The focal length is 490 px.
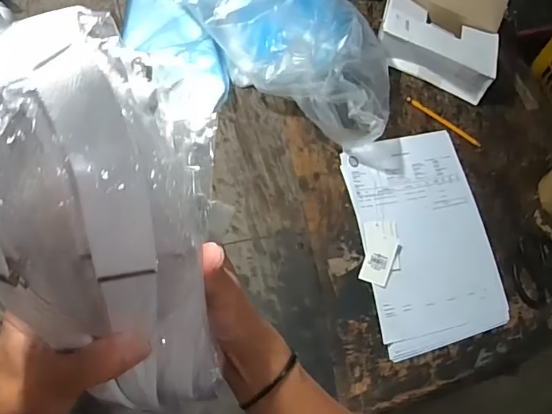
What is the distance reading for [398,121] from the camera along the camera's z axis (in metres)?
0.822

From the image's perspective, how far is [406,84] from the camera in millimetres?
858

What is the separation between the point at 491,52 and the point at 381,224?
1.251 feet

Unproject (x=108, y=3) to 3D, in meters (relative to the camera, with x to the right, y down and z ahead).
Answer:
(-0.292, -0.388, 0.828)

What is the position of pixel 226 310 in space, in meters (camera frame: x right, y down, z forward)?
(-0.032, 0.068, 0.322)

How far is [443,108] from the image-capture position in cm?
84.3

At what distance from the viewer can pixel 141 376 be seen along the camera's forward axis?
0.280m

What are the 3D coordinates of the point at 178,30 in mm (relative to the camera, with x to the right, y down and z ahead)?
(-149, -294, 774)

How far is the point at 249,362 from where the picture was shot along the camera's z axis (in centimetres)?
35.2

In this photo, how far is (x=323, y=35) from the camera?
2.275 ft

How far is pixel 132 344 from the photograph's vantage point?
26.0cm

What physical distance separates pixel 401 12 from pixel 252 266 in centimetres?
50.0

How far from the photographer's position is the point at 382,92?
0.761 metres

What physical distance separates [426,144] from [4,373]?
727 millimetres

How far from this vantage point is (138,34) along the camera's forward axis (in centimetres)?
76.6
